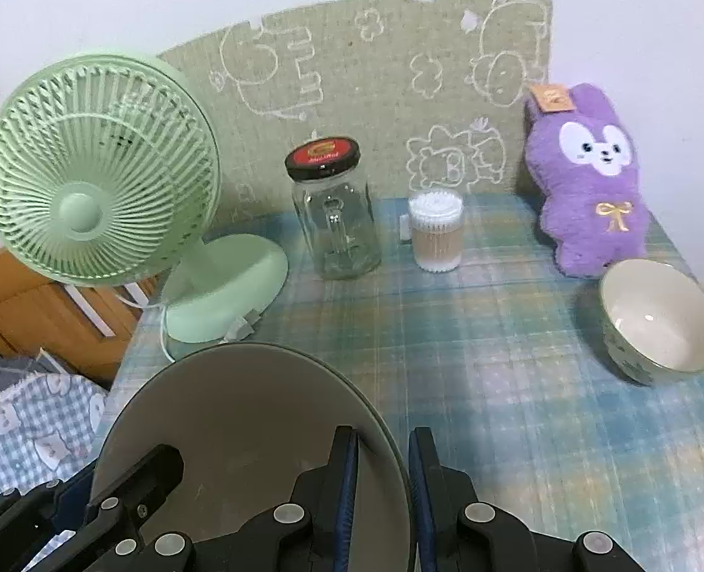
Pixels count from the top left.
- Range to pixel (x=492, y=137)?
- 42.9 centimeters
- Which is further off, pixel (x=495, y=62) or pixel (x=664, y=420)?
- Pixel (x=495, y=62)
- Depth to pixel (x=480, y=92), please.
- 39.0 centimeters
